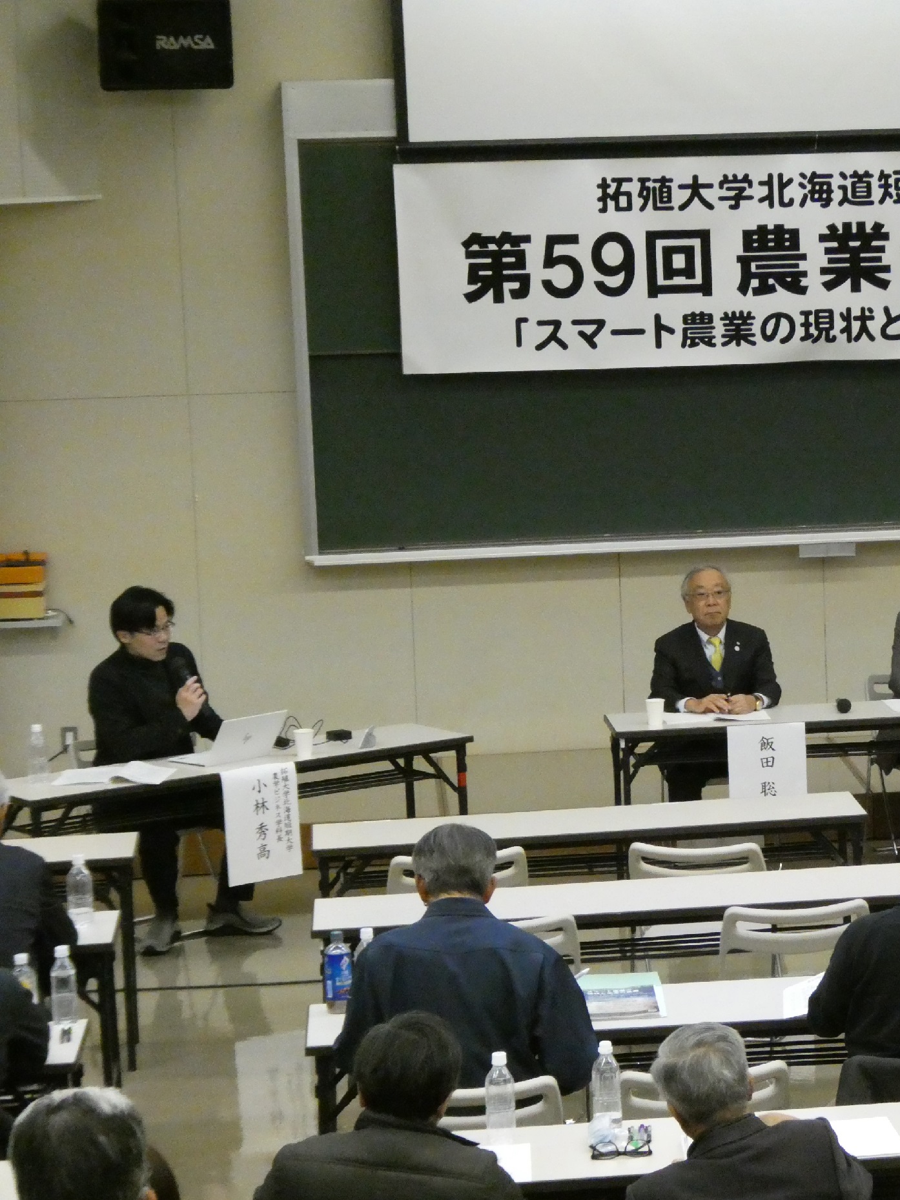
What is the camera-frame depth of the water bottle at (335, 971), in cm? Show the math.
Opposite edges: (337, 930), (337, 1011)
True size parallel to the image plane ≈ 21.3 cm
Size in the image = 1011 - 930 = 81 px
Focal length ≈ 3640 px
Depth = focal length · true size / size in the image = 3640 · 21.3 / 81 = 957.2 cm
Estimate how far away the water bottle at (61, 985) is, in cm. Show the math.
Opposite edges: (63, 944), (63, 1025)
True size parallel to the image plane ≈ 21.0 cm
Size in the image = 1025 - 944 = 81 px
Depth = focal length · true size / size in the image = 3640 · 21.0 / 81 = 943.7 cm
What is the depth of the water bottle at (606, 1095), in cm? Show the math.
Opposite edges: (602, 1040), (605, 1138)
True size parallel to the image plane ≈ 22.2 cm
Size in the image = √((605 - 602)² + (1138 - 1040)²) = 98 px
Depth = focal length · true size / size in the image = 3640 · 22.2 / 98 = 824.6 cm
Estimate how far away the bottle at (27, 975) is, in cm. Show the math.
Opposite edges: (16, 953), (35, 1003)
True size parallel to the image plane ≈ 13.9 cm
Size in the image = √((35 - 16)² + (1003 - 953)²) = 53 px
Depth = focal length · true size / size in the image = 3640 · 13.9 / 53 = 954.6 cm
